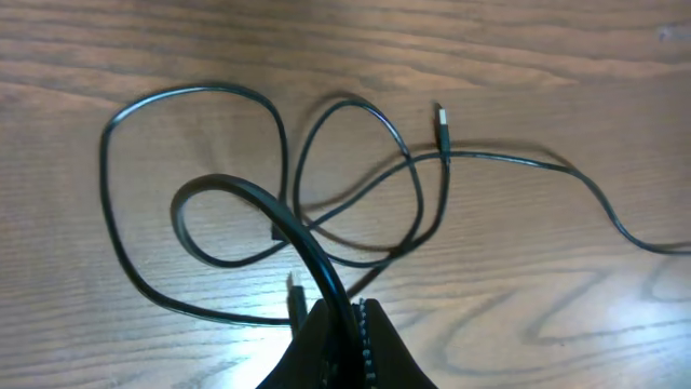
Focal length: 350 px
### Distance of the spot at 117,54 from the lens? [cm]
The depth is 23 cm.

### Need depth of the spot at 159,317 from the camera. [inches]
Its depth is about 9 in.

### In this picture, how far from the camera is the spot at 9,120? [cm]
The depth is 21 cm.

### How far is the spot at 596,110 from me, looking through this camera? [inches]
The depth is 13 in.

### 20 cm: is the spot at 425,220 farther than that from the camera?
Yes

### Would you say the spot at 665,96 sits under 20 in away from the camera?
Yes

